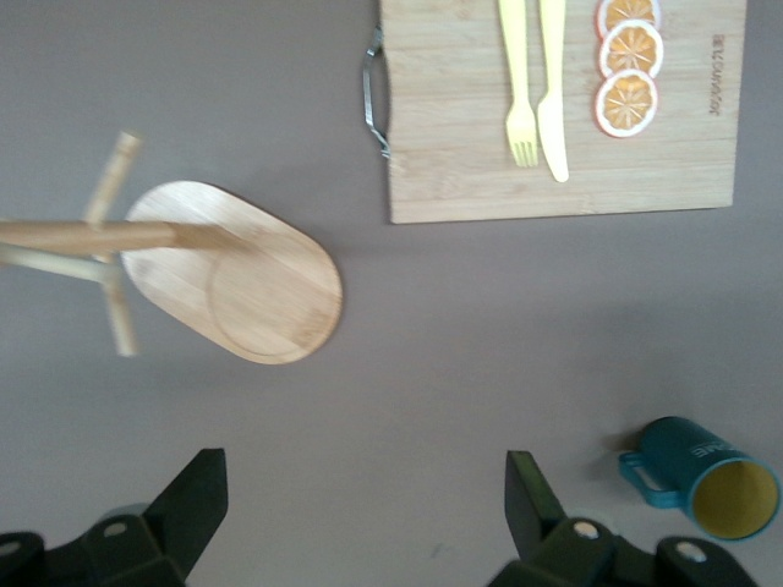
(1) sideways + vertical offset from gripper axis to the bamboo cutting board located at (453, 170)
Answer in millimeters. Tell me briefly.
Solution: Go 63 millimeters right and 156 millimeters up.
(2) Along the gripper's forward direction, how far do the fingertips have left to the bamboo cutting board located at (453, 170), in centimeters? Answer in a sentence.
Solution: The approach-axis offset between the TCP and the bamboo cutting board located at (453, 170) is 29.1 centimeters.
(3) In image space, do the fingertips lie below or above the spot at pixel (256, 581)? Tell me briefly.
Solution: The fingertips appear above the spot at pixel (256, 581) in the picture.
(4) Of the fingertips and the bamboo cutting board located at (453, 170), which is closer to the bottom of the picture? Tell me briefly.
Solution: The fingertips are nearer the bottom of the picture than the bamboo cutting board located at (453, 170).
